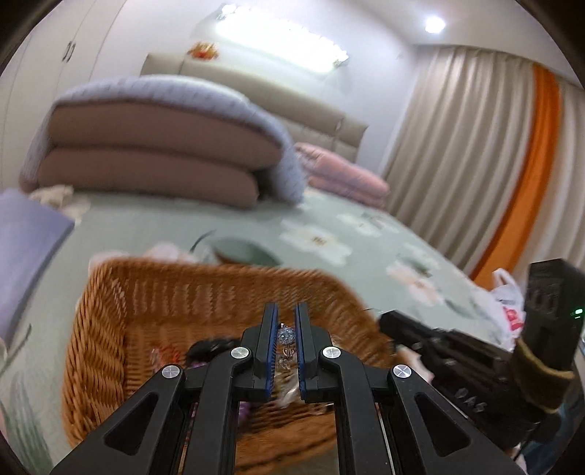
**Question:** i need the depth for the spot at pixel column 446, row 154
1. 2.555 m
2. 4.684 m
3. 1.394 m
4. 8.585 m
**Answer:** 3

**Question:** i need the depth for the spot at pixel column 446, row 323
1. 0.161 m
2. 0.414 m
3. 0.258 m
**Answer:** 2

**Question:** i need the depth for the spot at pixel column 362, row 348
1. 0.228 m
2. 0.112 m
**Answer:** 1

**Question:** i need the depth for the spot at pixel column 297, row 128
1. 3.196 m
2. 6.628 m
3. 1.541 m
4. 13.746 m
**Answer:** 3

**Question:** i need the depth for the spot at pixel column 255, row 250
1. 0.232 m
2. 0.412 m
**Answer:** 2

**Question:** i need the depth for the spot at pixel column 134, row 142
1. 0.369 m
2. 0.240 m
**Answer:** 1

